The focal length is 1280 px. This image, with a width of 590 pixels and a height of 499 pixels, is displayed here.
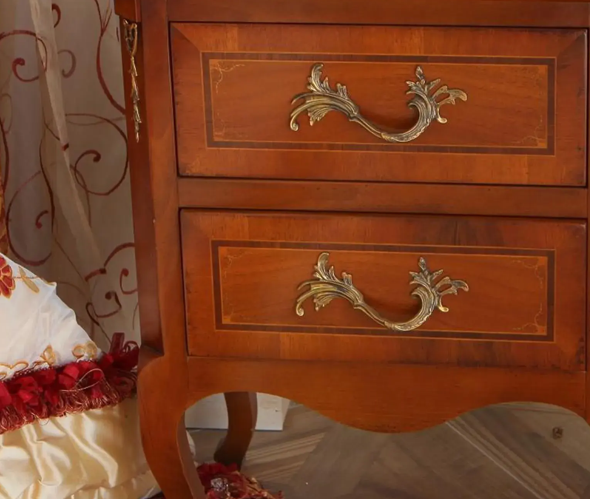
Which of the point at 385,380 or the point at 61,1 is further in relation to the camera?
the point at 61,1

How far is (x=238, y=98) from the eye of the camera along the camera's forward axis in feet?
4.00

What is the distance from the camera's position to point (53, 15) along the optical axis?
155 centimetres

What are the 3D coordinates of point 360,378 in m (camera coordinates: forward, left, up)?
(1.34, -0.07, -0.13)

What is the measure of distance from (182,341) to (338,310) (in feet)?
0.56

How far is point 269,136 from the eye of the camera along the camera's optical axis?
1.23 m

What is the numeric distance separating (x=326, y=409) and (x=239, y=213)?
0.78 feet

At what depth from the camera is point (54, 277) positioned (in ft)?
5.72

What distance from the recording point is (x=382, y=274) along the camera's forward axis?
1.28 metres

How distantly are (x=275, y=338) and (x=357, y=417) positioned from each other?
0.12 meters

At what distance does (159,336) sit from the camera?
1.38m

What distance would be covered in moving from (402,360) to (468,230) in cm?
16

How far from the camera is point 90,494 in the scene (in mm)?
1527

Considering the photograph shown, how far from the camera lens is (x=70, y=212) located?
1622 millimetres

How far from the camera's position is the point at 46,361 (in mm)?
1472

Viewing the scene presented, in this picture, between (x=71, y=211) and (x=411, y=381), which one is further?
(x=71, y=211)

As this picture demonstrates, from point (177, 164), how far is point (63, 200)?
397 millimetres

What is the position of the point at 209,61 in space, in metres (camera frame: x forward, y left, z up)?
(1.21, 0.08, 0.18)

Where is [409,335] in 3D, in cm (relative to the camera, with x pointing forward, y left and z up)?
(130, -11, -9)

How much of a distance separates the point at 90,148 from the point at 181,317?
18.0 inches

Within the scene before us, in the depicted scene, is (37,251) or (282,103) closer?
(282,103)
